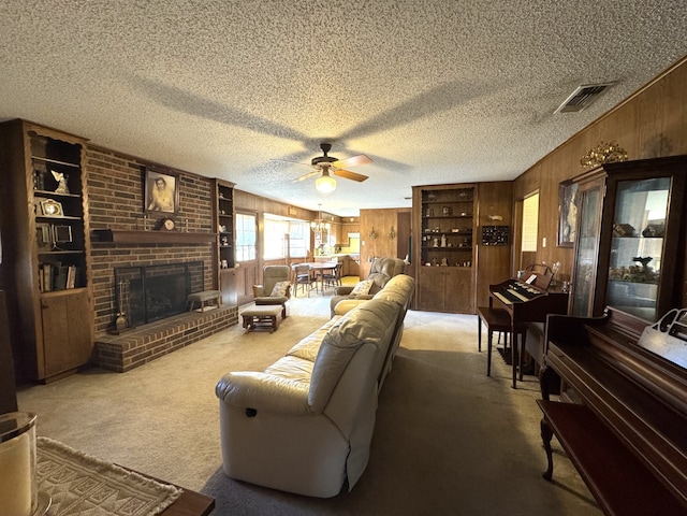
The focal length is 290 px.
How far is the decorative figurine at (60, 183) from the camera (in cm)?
295.9
